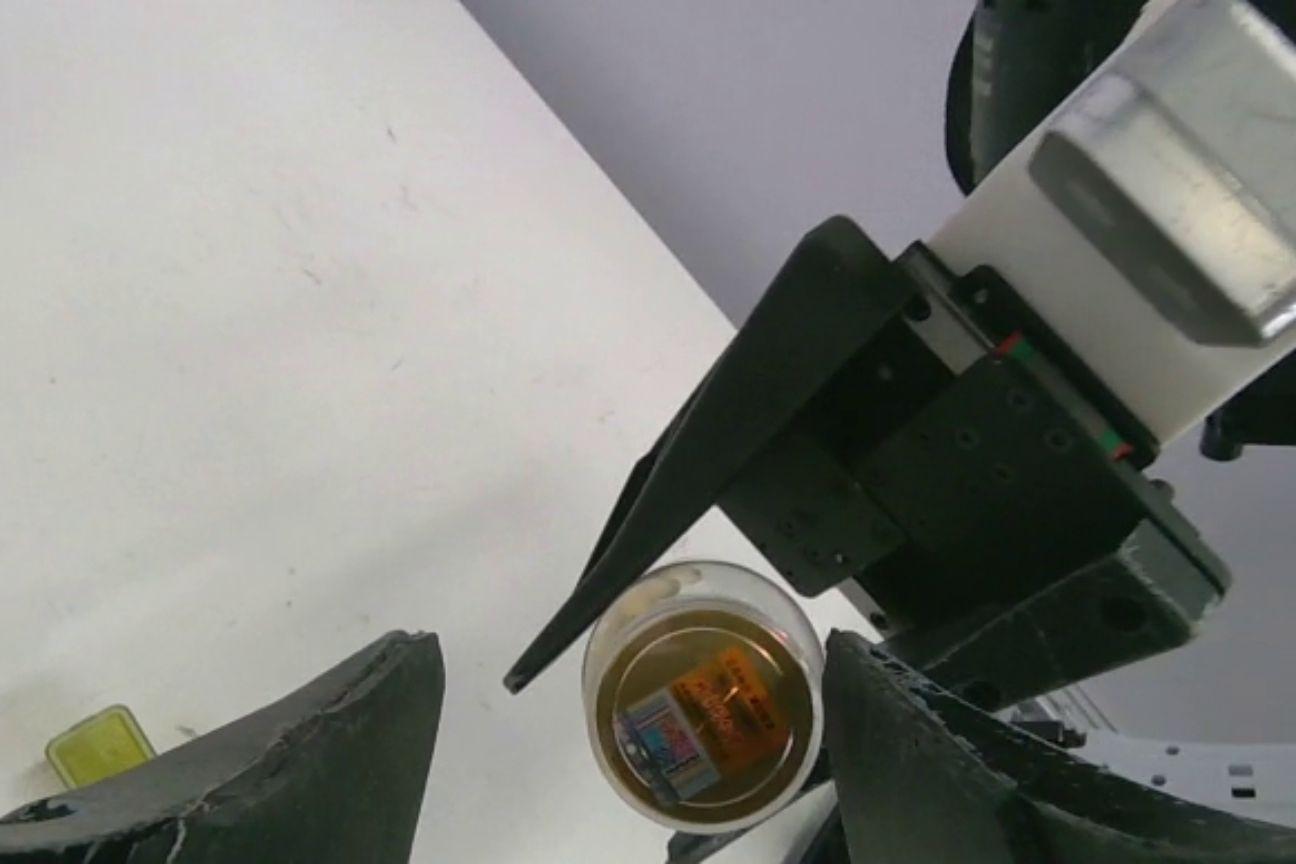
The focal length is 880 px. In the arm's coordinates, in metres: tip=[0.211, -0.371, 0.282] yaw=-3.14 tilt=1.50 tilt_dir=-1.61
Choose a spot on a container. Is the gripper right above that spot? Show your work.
Container: pixel (702, 669)
Spot straight below the gripper: (627, 648)
Offset right in the image ≈ 0.011 m
Offset up in the image ≈ -0.004 m
Image right, in the arm's axes = (cos(yaw), sin(yaw)) = (cos(-3.14), sin(-3.14)) = (-1.000, -0.002)
Image up, in the arm's axes = (-sin(yaw), cos(yaw)) = (0.002, -1.000)
Move = offset right * image right + offset up * image up = 0.011 * (-1.000, -0.002) + (-0.004) * (0.002, -1.000) = (-0.011, 0.004) m
Goal = tip + move = (0.211, -0.371) + (-0.011, 0.004) = (0.200, -0.367) m
Distance to move = sqrt((-0.011)^2 + 0.004^2) = 0.012 m
Lined up (within 0.02 m)? 0.012 < 0.02, so yes
